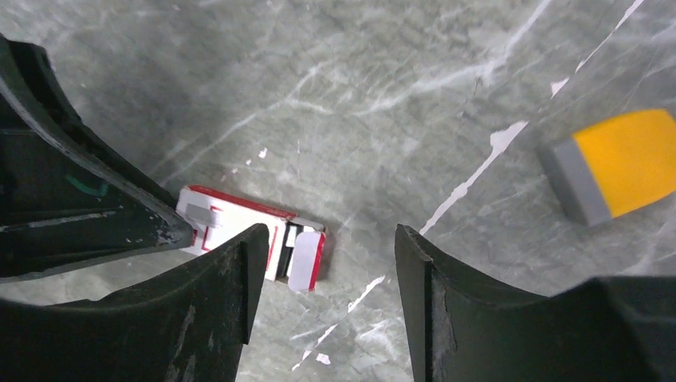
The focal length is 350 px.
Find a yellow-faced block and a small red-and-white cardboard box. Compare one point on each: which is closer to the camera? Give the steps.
Yellow-faced block: pixel (627, 145), depth: about 15.4 cm
Small red-and-white cardboard box: pixel (222, 214), depth: about 19.8 cm
Comparison: 15.4 < 19.8
Closer: yellow-faced block
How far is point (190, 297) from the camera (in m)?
0.077
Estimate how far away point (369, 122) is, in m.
0.196
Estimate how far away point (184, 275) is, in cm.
9.0
